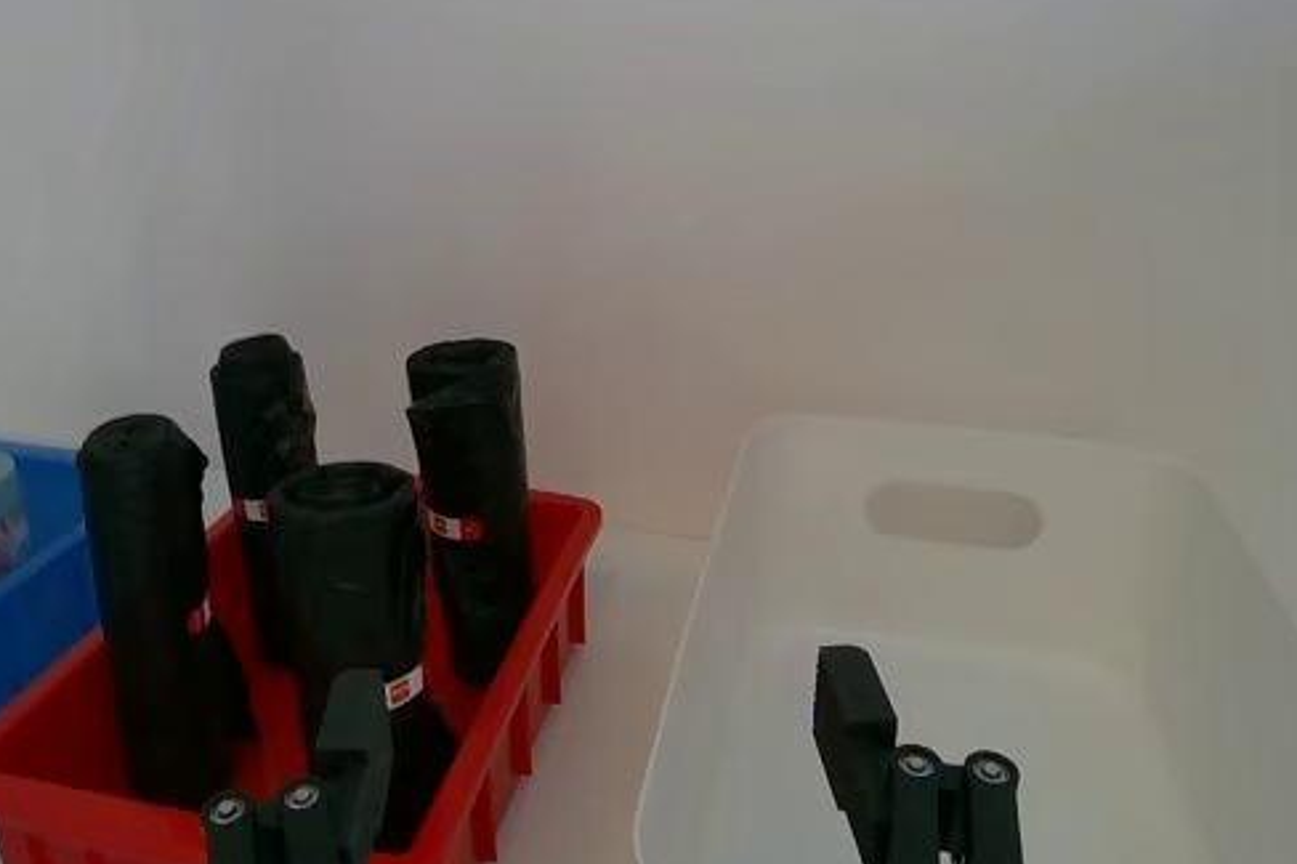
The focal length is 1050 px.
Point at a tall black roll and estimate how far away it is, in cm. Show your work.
Pixel: (349, 535)
Edge pixels: (299, 667), (422, 647)
Size in the image = √((422 - 299)² + (667 - 647)²) = 125 px
Real size ≈ 4.0 cm
Depth = focal length × real size / size in the image = 1050 × 4.0 / 125 = 33.6 cm
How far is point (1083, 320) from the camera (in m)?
0.505
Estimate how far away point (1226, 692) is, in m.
0.378
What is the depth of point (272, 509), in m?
0.332
